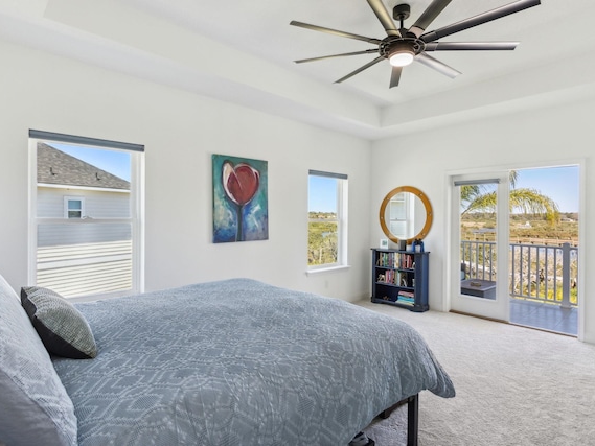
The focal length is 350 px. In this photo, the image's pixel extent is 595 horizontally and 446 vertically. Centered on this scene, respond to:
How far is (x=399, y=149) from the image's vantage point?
538 centimetres

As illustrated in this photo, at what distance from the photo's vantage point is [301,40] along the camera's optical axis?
10.5 ft

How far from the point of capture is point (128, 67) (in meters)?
3.12

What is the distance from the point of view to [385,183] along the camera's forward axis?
219 inches

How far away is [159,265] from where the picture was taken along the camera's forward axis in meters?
3.51

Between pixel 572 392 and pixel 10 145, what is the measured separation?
465cm

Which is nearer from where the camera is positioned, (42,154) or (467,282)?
(42,154)

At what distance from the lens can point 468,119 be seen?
14.9 feet

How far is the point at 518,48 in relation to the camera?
3.28 metres

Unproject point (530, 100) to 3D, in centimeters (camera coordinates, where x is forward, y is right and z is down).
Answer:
(380, 254, -133)

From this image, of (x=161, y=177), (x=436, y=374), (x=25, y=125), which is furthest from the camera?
(x=161, y=177)

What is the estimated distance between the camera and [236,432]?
117 centimetres

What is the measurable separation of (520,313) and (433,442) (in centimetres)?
373

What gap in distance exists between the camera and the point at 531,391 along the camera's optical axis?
263cm

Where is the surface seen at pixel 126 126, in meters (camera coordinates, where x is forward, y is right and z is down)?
(3.29, -1.57, -0.88)

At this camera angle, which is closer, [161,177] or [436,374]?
[436,374]

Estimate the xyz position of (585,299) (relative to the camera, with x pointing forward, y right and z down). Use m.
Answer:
(3.74, 3.10, 0.82)

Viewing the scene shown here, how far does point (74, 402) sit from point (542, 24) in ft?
12.9

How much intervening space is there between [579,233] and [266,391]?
13.4 ft

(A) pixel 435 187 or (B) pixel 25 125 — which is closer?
(B) pixel 25 125

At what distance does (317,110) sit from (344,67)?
23.8 inches

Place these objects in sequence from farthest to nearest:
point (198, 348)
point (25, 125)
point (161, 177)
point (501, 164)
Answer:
point (501, 164) > point (161, 177) > point (25, 125) > point (198, 348)

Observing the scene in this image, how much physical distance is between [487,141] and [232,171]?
3234mm
